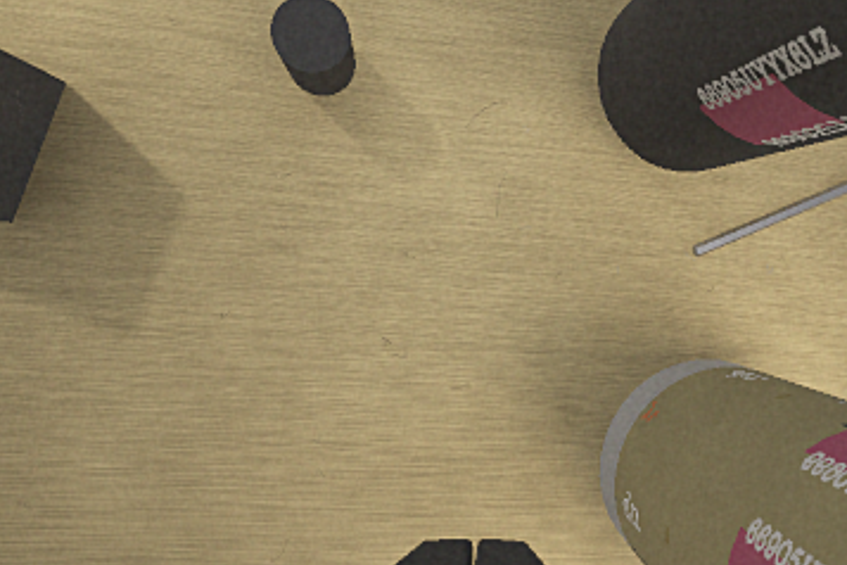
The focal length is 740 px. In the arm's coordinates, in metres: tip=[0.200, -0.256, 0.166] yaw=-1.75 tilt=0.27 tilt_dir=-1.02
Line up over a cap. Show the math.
Cap: at (314, 43)
Spot straight below the gripper: (432, 399)
Error right in the image ≈ -0.028 m
Error up in the image ≈ 0.089 m
Image right, in the arm's axes = (cos(yaw), sin(yaw)) = (cos(-1.75), sin(-1.75)) = (-0.178, -0.984)
Image up, in the arm's axes = (-sin(yaw), cos(yaw)) = (0.984, -0.178)
Move = error right * image right + error up * image up = -0.028 * (-0.178, -0.984) + 0.089 * (0.984, -0.178) = (0.093, 0.012) m
New position = tip + move = (0.200, -0.256) + (0.093, 0.012) = (0.293, -0.244) m
Length of the move = sqrt(0.093^2 + 0.012^2) = 0.094 m
Lined up to begin with (within 0.02 m)? 0.094 >= 0.02, so no
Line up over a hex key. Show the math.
Hex key: at (826, 195)
Spot straight below the gripper: (432, 399)
Error right in the image ≈ 0.117 m
Error up in the image ≈ 0.059 m
Image right, in the arm's axes = (cos(yaw), sin(yaw)) = (cos(-1.75), sin(-1.75)) = (-0.178, -0.984)
Image up, in the arm's axes = (-sin(yaw), cos(yaw)) = (0.984, -0.178)
Move = error right * image right + error up * image up = 0.117 * (-0.178, -0.984) + 0.059 * (0.984, -0.178) = (0.037, -0.126) m
New position = tip + move = (0.200, -0.256) + (0.037, -0.126) = (0.237, -0.382) m
Length of the move = sqrt(0.037^2 + (-0.126)^2) = 0.131 m
Lined up to begin with (within 0.02 m)? 0.131 >= 0.02, so no
